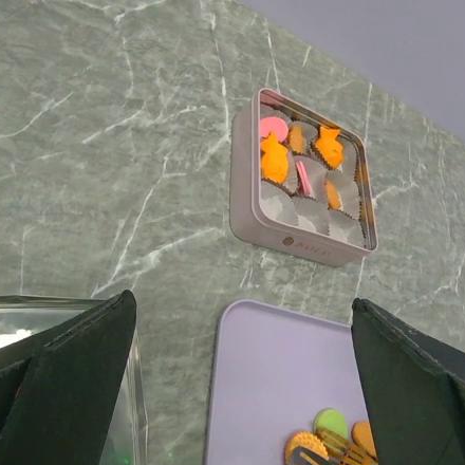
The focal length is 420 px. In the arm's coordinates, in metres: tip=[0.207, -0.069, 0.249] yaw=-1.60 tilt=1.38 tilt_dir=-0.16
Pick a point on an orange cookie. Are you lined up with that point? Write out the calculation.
Orange cookie: at (361, 433)
Where the gripper would land if lowered straight down: (80, 384)
Error right in the picture ≈ 0.301 m
Error up in the picture ≈ -0.024 m
Picture right, in the arm's axes = (cos(yaw), sin(yaw)) = (cos(-1.60), sin(-1.60)) = (-0.029, -1.000)
Picture up, in the arm's axes = (-sin(yaw), cos(yaw)) = (1.000, -0.029)
Move = error right × picture right + error up × picture up = 0.301 × (-0.029, -1.000) + (-0.024) × (1.000, -0.029) = (-0.033, -0.300) m
New position = tip + move = (0.207, -0.069) + (-0.033, -0.300) = (0.174, -0.369) m
Length of the move = √((-0.033)² + (-0.300)²) = 0.302 m
Lined up (within 0.02 m)? 0.302 ≥ 0.02, so no
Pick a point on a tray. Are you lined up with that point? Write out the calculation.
Tray: at (284, 367)
Where the gripper would land if lowered straight down: (80, 384)
Error right in the picture ≈ 0.202 m
Error up in the picture ≈ 0.038 m
Picture right, in the arm's axes = (cos(yaw), sin(yaw)) = (cos(-1.60), sin(-1.60)) = (-0.029, -1.000)
Picture up, in the arm's axes = (-sin(yaw), cos(yaw)) = (1.000, -0.029)
Move = error right × picture right + error up × picture up = 0.202 × (-0.029, -1.000) + 0.038 × (1.000, -0.029) = (0.032, -0.203) m
New position = tip + move = (0.207, -0.069) + (0.032, -0.203) = (0.239, -0.272) m
Length of the move = √(0.032² + (-0.203)²) = 0.206 m
Lined up (within 0.02 m)? 0.206 ≥ 0.02, so no
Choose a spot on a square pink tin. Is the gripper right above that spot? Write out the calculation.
Square pink tin: at (254, 226)
Where the gripper would land if lowered straight down: (80, 384)
Error right in the picture ≈ 0.138 m
Error up in the picture ≈ 0.174 m
Picture right, in the arm's axes = (cos(yaw), sin(yaw)) = (cos(-1.60), sin(-1.60)) = (-0.029, -1.000)
Picture up, in the arm's axes = (-sin(yaw), cos(yaw)) = (1.000, -0.029)
Move = error right × picture right + error up × picture up = 0.138 × (-0.029, -1.000) + 0.174 × (1.000, -0.029) = (0.170, -0.143) m
New position = tip + move = (0.207, -0.069) + (0.170, -0.143) = (0.377, -0.212) m
Length of the move = √(0.170² + (-0.143)²) = 0.222 m
Lined up (within 0.02 m)? 0.222 ≥ 0.02, so no
